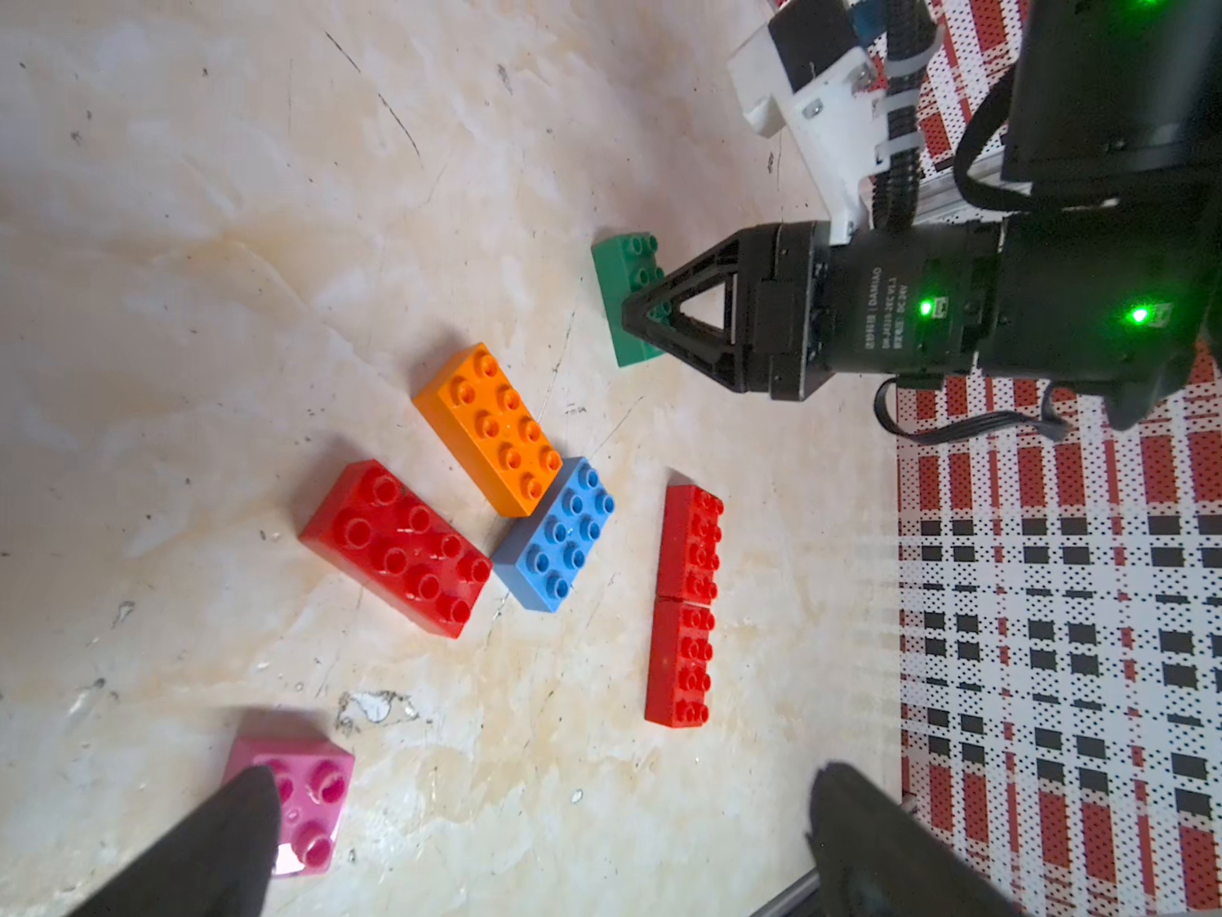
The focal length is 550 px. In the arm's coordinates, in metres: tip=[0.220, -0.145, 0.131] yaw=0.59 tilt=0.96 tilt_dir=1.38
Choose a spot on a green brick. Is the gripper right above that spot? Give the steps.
Green brick: at (624, 256)
Going straight down, the gripper lands at: (281, 691)
Offset right in the image ~ 0.152 m
Offset up in the image ~ 0.191 m
Image right, in the arm's axes = (cos(yaw), sin(yaw)) = (cos(0.59), sin(0.59)) = (0.831, 0.556)
Image up, in the arm's axes = (-sin(yaw), cos(yaw)) = (-0.556, 0.831)
Move = offset right * image right + offset up * image up = 0.152 * (0.831, 0.556) + 0.191 * (-0.556, 0.831) = (0.020, 0.243) m
New position = tip + move = (0.220, -0.145) + (0.020, 0.243) = (0.240, 0.098) m
Distance to move = sqrt(0.020**2 + 0.243**2) = 0.244 m
Lined up (within 0.02 m)? 0.244 >= 0.02, so no
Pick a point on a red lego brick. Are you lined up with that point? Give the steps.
Red lego brick: at (374, 528)
Going straight down, the gripper lands at: (281, 691)
Offset right in the image ~ 0.018 m
Offset up in the image ~ 0.049 m
Image right, in the arm's axes = (cos(yaw), sin(yaw)) = (cos(0.59), sin(0.59)) = (0.831, 0.556)
Image up, in the arm's axes = (-sin(yaw), cos(yaw)) = (-0.556, 0.831)
Move = offset right * image right + offset up * image up = 0.018 * (0.831, 0.556) + 0.049 * (-0.556, 0.831) = (-0.012, 0.051) m
New position = tip + move = (0.220, -0.145) + (-0.012, 0.051) = (0.208, -0.094) m
Distance to move = sqrt((-0.012)**2 + 0.051**2) = 0.052 m
Lined up (within 0.02 m)? 0.052 >= 0.02, so no
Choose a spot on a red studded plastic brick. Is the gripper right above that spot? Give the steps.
Red studded plastic brick: at (690, 559)
Going straight down, the gripper lands at: (281, 691)
Offset right in the image ~ 0.214 m
Offset up in the image ~ 0.042 m
Image right, in the arm's axes = (cos(yaw), sin(yaw)) = (cos(0.59), sin(0.59)) = (0.831, 0.556)
Image up, in the arm's axes = (-sin(yaw), cos(yaw)) = (-0.556, 0.831)
Move = offset right * image right + offset up * image up = 0.214 * (0.831, 0.556) + 0.042 * (-0.556, 0.831) = (0.154, 0.154) m
New position = tip + move = (0.220, -0.145) + (0.154, 0.154) = (0.374, 0.009) m
Distance to move = sqrt(0.154**2 + 0.154**2) = 0.218 m
Lined up (within 0.02 m)? 0.218 >= 0.02, so no
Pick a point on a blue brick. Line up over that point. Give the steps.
Blue brick: at (543, 553)
Going straight down, the gripper lands at: (281, 691)
Offset right in the image ~ 0.094 m
Offset up in the image ~ 0.043 m
Image right, in the arm's axes = (cos(yaw), sin(yaw)) = (cos(0.59), sin(0.59)) = (0.831, 0.556)
Image up, in the arm's axes = (-sin(yaw), cos(yaw)) = (-0.556, 0.831)
Move = offset right * image right + offset up * image up = 0.094 * (0.831, 0.556) + 0.043 * (-0.556, 0.831) = (0.054, 0.088) m
New position = tip + move = (0.220, -0.145) + (0.054, 0.088) = (0.274, -0.057) m
Distance to move = sqrt(0.054**2 + 0.088**2) = 0.103 m
Lined up already (within 0.02 m)? 0.103 >= 0.02, so no
